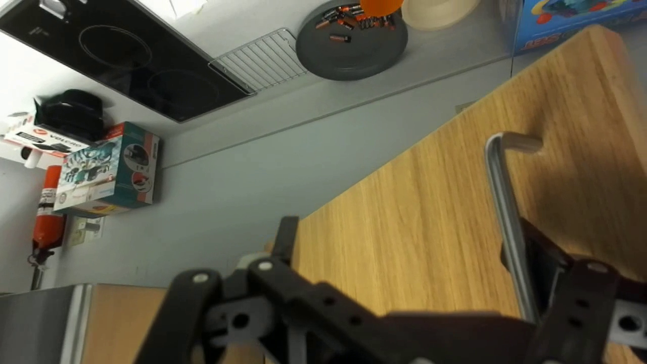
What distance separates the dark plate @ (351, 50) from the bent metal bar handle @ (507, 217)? Approximately 82.8 centimeters
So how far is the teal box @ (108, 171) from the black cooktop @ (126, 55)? Approximately 38.9 centimeters
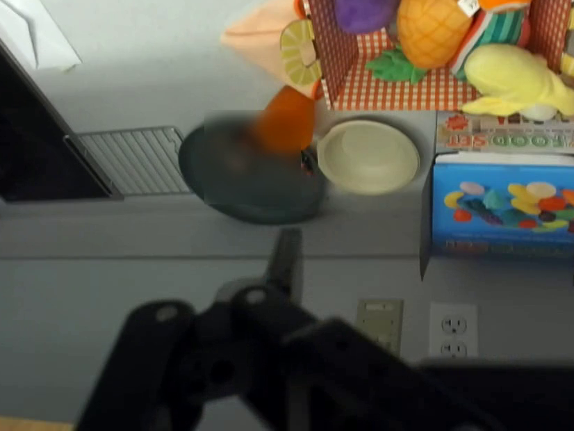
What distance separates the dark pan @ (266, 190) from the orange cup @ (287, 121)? Approximately 23.8 centimeters
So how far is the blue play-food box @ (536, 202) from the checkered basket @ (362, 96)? Approximately 24.5 centimeters
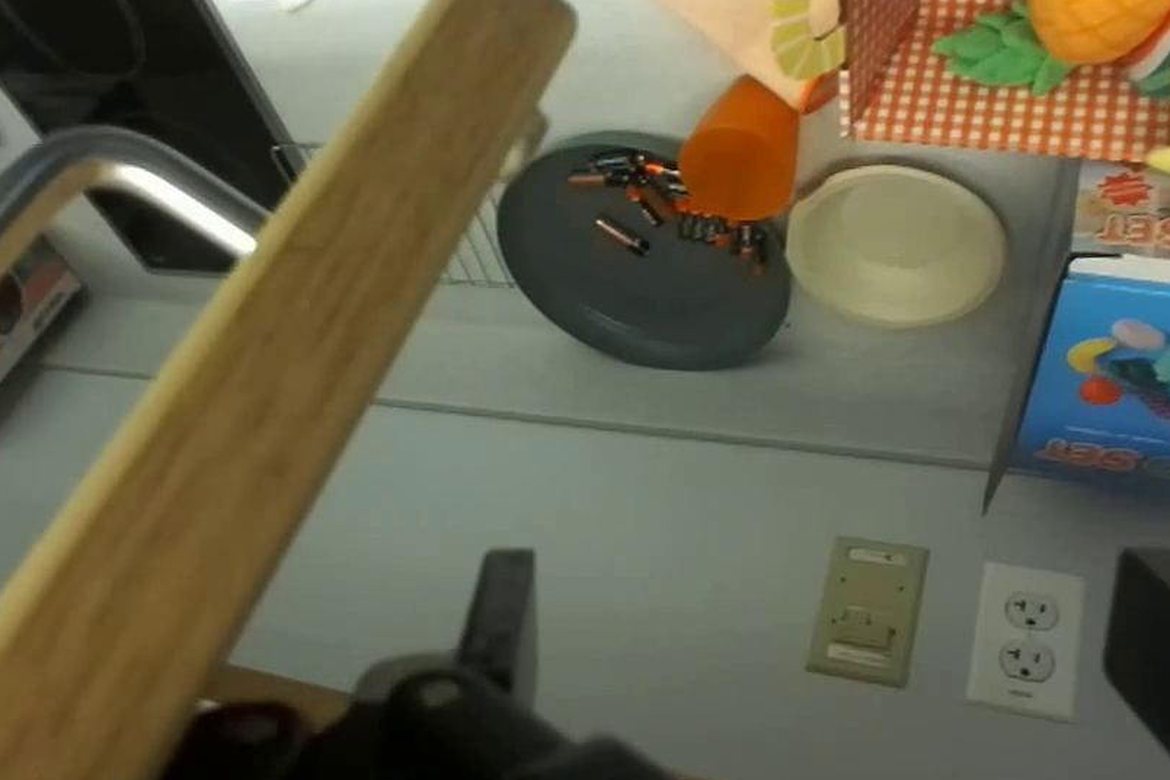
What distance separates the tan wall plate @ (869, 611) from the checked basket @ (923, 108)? Approximately 37.2 centimeters
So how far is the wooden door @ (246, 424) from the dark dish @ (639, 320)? Approximately 88.5 centimeters
